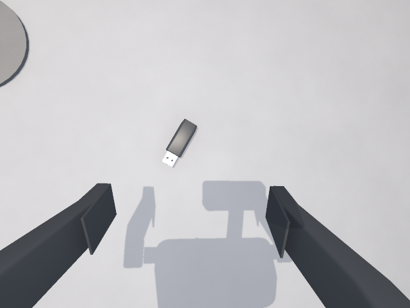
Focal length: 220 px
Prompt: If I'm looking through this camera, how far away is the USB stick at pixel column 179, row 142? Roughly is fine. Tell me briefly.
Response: Around 21 centimeters.

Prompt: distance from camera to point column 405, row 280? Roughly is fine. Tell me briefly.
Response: Somewhere near 26 centimeters.

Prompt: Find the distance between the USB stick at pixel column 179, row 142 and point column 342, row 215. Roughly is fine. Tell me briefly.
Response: About 21 centimeters, straight-line.

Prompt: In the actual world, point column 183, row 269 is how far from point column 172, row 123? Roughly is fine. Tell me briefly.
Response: Approximately 15 centimeters.

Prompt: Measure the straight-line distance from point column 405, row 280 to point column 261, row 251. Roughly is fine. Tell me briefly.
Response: 19 centimeters

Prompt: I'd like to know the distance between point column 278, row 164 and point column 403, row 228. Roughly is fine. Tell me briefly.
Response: 18 centimeters

